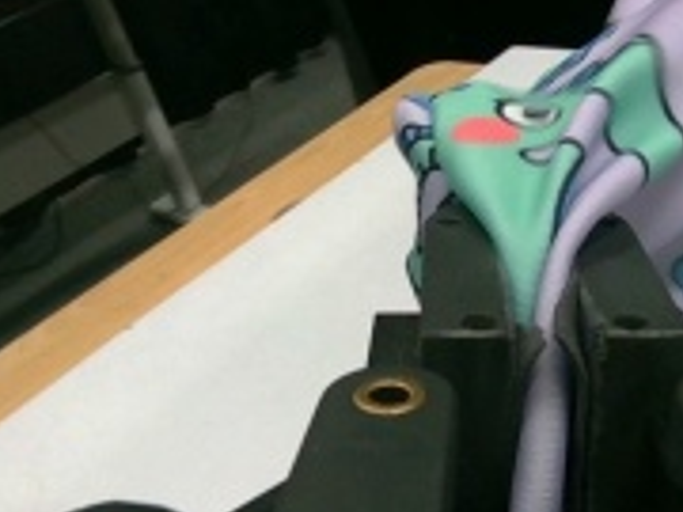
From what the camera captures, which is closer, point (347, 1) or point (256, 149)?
point (347, 1)

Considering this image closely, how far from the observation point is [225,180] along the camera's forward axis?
221.0 centimetres

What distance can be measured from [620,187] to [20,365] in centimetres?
48.3

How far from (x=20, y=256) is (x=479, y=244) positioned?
2197 millimetres

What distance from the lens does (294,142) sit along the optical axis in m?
2.303

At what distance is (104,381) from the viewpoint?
0.453 m

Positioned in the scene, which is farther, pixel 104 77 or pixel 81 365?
pixel 104 77

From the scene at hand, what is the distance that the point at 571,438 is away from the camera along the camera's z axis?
0.087m

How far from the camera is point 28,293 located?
198.7 centimetres

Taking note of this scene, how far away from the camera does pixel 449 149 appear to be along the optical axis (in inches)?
4.50

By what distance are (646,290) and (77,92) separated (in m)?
1.879

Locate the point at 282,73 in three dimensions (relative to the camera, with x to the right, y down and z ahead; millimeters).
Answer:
(-175, -579, 2720)

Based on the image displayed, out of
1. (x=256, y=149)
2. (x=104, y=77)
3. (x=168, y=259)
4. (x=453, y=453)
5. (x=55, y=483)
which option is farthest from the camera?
(x=256, y=149)

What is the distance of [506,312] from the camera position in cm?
8.5

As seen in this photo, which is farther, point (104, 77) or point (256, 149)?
point (256, 149)

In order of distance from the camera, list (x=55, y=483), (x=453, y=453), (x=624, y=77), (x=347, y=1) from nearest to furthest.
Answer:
(x=453, y=453) → (x=624, y=77) → (x=55, y=483) → (x=347, y=1)

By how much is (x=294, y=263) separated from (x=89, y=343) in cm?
13.7

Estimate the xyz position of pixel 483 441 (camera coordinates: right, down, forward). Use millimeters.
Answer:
(15, 19, 83)

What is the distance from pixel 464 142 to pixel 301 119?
7.674 ft

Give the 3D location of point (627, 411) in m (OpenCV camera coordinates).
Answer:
(0.029, 0.016, 0.079)

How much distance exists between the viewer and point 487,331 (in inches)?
3.22

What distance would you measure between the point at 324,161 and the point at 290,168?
0.027 m

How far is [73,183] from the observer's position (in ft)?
6.985
